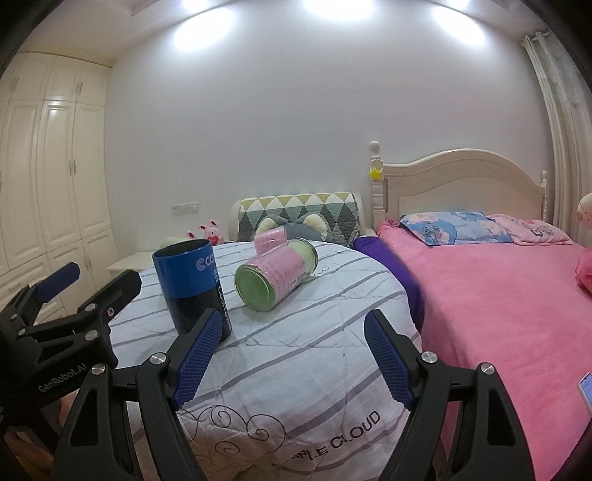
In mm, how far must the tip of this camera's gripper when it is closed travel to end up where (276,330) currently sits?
122

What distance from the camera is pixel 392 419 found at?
150 millimetres

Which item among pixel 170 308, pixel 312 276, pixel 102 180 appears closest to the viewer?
pixel 170 308

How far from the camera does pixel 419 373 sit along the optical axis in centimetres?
6.6

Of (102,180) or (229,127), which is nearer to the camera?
(229,127)

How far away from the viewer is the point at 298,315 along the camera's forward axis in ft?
0.867

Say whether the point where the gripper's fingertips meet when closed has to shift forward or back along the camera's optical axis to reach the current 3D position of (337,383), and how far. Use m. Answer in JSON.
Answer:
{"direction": "forward", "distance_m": 0.035}

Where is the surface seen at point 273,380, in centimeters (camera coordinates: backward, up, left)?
(-16.9, -10.5, 1.5)

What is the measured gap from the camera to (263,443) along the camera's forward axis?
0.413ft

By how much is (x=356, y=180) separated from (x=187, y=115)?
1.206 m

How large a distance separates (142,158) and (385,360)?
1935 mm

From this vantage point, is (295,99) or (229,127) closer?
(295,99)

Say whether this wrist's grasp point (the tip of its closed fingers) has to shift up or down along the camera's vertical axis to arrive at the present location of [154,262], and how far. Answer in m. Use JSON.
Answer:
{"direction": "up", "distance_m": 0.027}

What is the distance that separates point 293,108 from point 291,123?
3.85 inches

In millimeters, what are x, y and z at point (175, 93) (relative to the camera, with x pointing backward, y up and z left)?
(-1184, 1148, 839)

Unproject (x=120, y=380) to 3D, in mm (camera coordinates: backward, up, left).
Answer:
(-58, -48, 65)

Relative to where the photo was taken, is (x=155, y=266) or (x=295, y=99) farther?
(x=295, y=99)

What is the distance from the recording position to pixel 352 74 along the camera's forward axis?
1029 millimetres

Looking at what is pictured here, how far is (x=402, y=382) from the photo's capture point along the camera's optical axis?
6.7 centimetres

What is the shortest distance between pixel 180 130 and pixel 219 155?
39.3cm

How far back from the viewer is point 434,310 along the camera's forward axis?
1.689ft

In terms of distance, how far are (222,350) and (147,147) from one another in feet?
5.840

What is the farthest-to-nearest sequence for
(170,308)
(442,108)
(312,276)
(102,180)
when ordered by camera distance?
(102,180), (442,108), (312,276), (170,308)

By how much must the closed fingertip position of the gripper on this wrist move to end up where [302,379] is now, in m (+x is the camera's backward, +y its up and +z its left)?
(-0.039, -0.068, -0.007)

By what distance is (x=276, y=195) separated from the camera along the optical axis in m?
1.359

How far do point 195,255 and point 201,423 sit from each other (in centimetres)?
14.5

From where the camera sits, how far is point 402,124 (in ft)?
3.596
